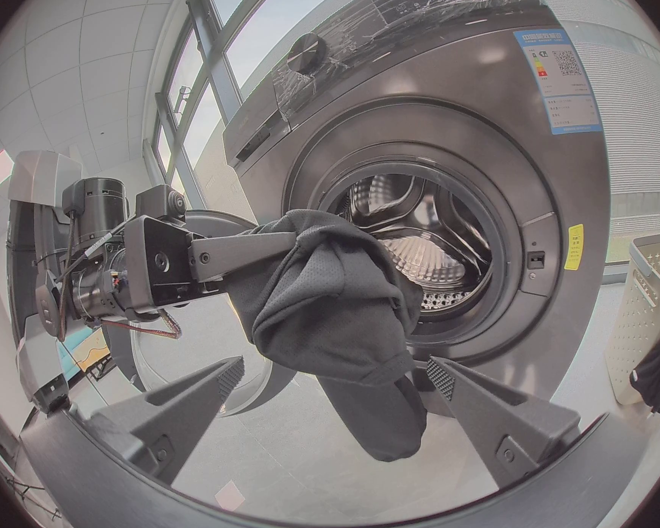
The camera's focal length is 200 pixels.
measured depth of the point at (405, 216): 52.6 centimetres.
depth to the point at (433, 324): 34.3 centimetres.
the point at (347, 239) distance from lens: 12.1 centimetres.
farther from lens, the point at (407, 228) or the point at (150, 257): The point at (407, 228).
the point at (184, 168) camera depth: 205.0 centimetres.
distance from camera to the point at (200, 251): 11.4 centimetres.
